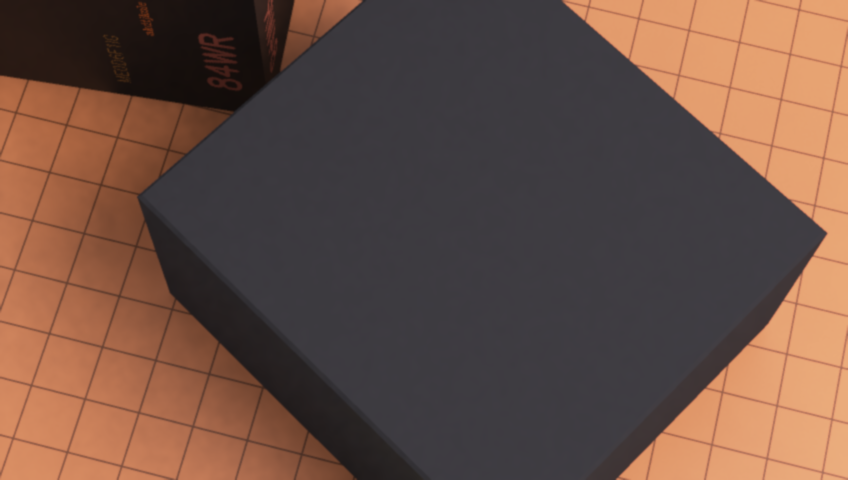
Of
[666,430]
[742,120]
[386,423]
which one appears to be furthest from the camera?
[742,120]

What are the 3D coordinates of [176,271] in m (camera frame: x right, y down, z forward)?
(-0.051, 0.006, 0.365)

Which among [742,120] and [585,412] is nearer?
[585,412]

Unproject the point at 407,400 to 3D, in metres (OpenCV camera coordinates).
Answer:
(-0.003, 0.029, 0.325)

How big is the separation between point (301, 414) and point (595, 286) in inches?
2.96

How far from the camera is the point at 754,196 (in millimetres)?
341

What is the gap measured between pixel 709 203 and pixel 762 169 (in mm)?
71

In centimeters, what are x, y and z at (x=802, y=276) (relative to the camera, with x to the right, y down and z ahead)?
(8.5, 0.8, 39.7)

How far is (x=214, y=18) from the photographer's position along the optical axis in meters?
0.365

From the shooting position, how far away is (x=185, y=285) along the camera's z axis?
369 mm

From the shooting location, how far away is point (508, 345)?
1.080 ft

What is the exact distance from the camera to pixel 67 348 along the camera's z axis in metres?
0.388

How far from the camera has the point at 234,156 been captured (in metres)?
0.341

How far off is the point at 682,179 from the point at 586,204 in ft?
0.064

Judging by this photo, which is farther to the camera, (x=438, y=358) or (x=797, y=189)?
(x=797, y=189)

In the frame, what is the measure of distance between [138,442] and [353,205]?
8.1 centimetres

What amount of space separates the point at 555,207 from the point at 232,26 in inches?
3.16

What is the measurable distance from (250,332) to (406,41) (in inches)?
2.57

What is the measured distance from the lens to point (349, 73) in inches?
13.71

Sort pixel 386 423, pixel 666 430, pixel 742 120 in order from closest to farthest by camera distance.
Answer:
1. pixel 386 423
2. pixel 666 430
3. pixel 742 120

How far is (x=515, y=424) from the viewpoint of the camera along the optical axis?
0.324 m

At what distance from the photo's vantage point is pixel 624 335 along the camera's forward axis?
13.01 inches
